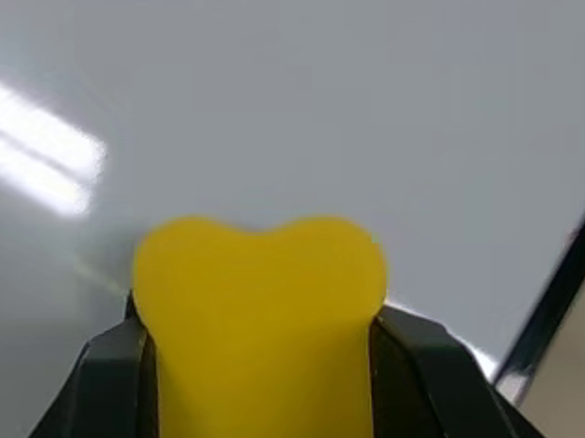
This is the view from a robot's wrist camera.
**I need to know: is pixel (292, 112) nearer the camera than pixel (346, 351) is? (Y/N)**
N

**How far from pixel (214, 249) is pixel (346, 351)?**
2.2 centimeters

**Tell me how far it is between pixel (73, 422) and pixel (572, 175).**
9.3 centimeters

**Please tell me the depth of pixel (433, 379) as seen from the camera.**
7.7 centimeters

**What distance separates pixel (246, 67) from the camera?**
12.4 centimeters

**please estimate depth for pixel (73, 422)**
6.8 centimeters

**Need to know the nearer one: pixel (572, 175) or pixel (214, 249).**
pixel (214, 249)

